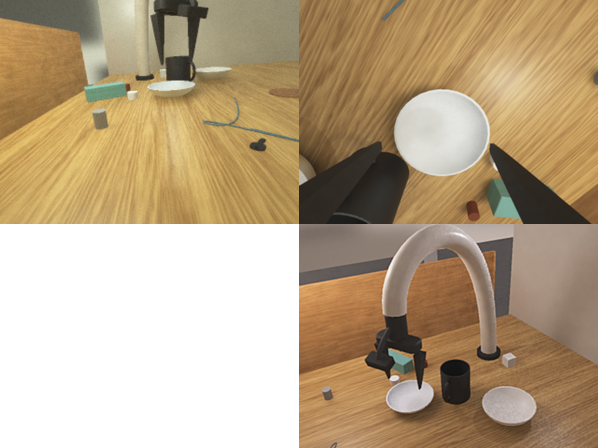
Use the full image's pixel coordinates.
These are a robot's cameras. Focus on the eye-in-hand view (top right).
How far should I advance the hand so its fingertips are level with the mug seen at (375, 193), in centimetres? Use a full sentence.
Looking down the gripper's axis, the fingertips are behind the mug seen at (375, 193) by 1.6 cm.
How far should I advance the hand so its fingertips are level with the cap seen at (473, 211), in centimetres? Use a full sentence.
Looking down the gripper's axis, the fingertips are behind the cap seen at (473, 211) by 7.6 cm.
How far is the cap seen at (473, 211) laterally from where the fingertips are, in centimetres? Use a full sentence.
The off-center distance of the cap seen at (473, 211) from the gripper centerline is 6.1 cm to the right.
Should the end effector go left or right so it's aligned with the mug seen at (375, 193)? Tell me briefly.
The mug seen at (375, 193) lies to the gripper's left.
